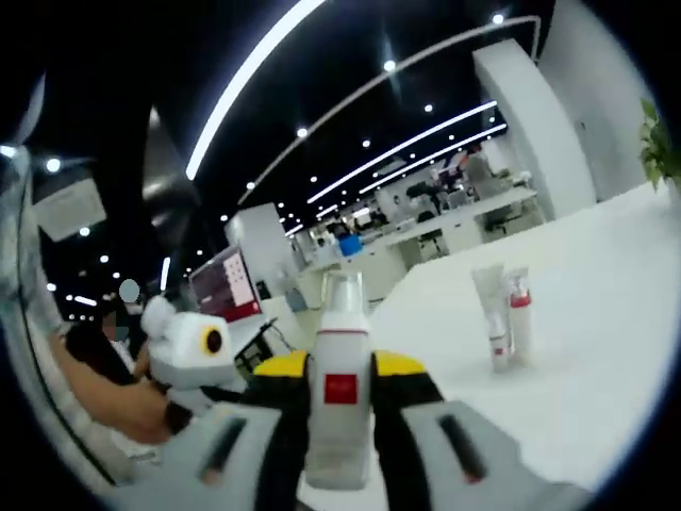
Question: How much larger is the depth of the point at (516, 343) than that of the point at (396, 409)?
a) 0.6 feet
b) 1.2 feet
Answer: a

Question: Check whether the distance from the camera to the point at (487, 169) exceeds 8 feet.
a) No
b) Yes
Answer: b

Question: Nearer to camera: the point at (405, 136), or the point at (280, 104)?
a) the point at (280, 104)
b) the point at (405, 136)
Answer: a

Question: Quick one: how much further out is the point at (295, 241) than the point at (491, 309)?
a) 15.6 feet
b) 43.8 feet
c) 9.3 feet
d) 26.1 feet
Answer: a

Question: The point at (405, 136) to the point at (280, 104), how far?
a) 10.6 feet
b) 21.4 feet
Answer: a

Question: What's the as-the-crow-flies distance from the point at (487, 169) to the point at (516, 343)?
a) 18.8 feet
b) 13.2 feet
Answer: b

